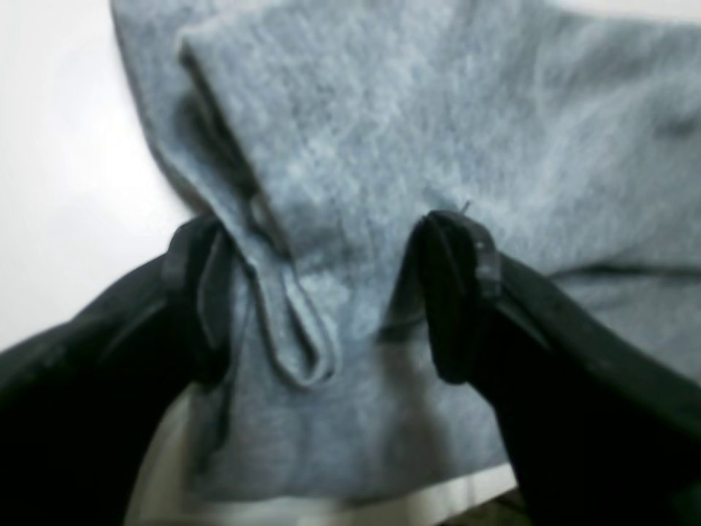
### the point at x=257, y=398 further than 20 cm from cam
nope

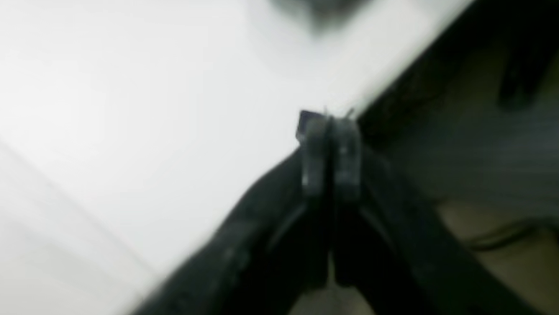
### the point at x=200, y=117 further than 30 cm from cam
nope

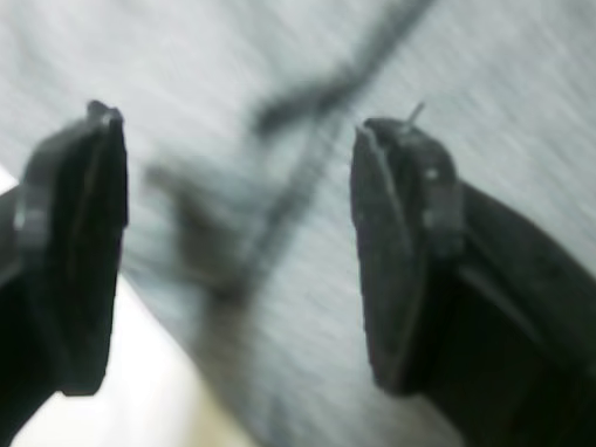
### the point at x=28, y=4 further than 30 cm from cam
nope

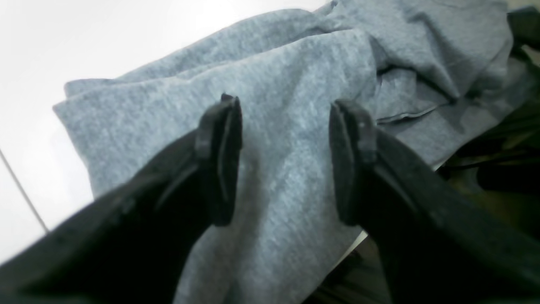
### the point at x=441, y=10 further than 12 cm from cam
yep

